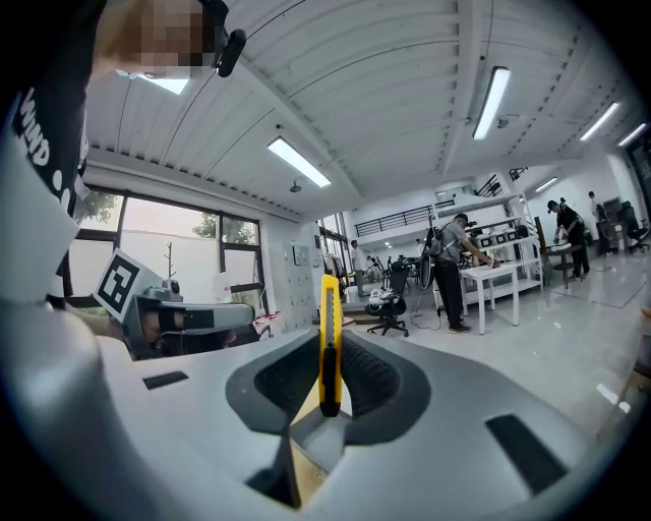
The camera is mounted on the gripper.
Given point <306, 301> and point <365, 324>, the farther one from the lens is point <306, 301>.
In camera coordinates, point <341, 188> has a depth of 3.34 m.
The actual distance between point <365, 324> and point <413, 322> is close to 0.89 m.
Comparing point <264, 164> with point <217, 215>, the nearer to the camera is point <264, 164>.
